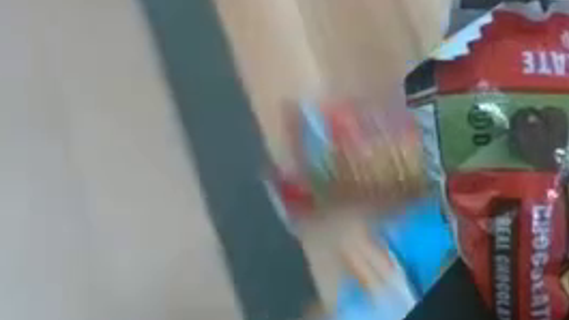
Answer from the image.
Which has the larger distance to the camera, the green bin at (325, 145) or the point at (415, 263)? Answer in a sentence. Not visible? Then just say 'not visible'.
not visible
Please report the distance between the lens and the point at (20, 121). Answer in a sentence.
The depth at the point at (20, 121) is 26.6 cm.
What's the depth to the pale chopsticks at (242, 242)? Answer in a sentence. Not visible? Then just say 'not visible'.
not visible
